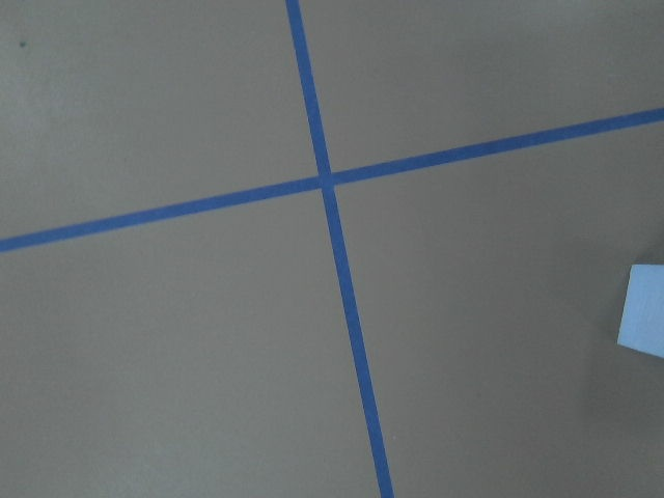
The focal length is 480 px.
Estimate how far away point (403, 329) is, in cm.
37.5
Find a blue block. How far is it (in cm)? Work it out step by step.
Location: (641, 327)
Edge pixels: (640, 265), (640, 351)
Span in the image = 351 - 265 = 86 px
Physical span: about 6.4 cm
Depth = focal length * physical span / span in the image = 480 * 6.4 / 86 = 35.7 cm
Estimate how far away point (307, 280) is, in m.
0.377
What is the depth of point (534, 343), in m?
0.371
